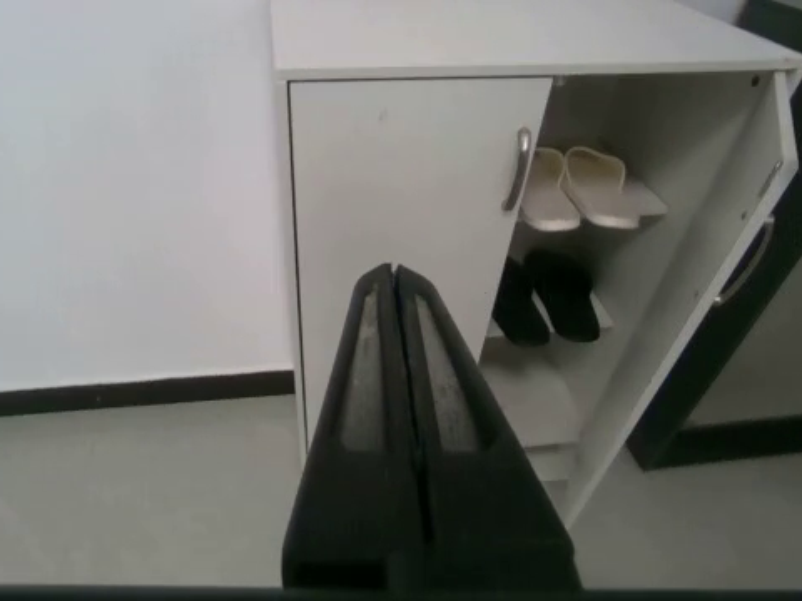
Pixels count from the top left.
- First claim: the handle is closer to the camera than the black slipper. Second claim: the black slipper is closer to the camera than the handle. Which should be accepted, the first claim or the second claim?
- the first claim
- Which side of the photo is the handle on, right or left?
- right
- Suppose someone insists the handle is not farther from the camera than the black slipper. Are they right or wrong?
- right
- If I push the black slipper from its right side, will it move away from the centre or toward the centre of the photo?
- toward the centre
